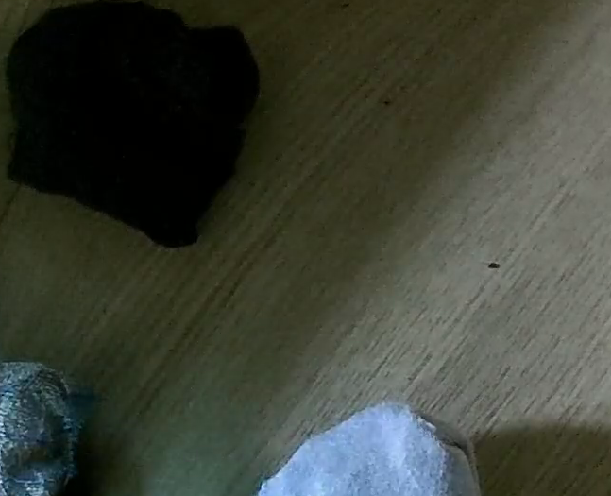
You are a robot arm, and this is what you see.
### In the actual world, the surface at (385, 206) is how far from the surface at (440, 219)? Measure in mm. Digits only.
14

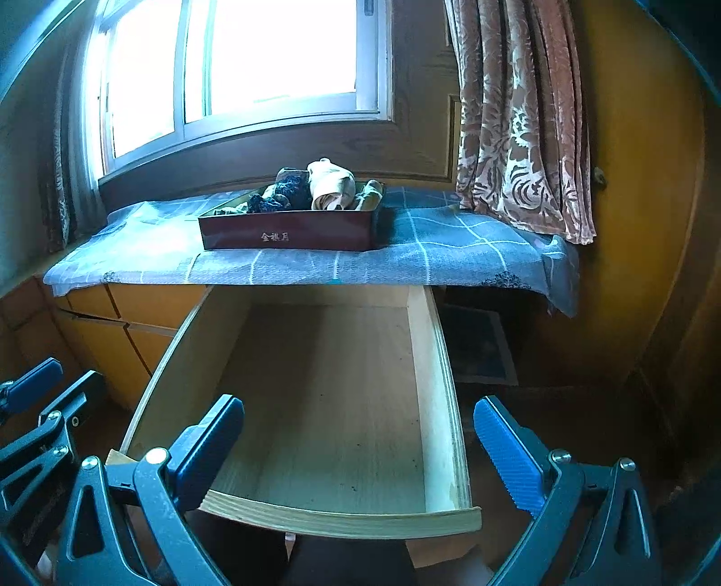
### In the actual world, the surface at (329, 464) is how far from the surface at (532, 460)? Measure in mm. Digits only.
282

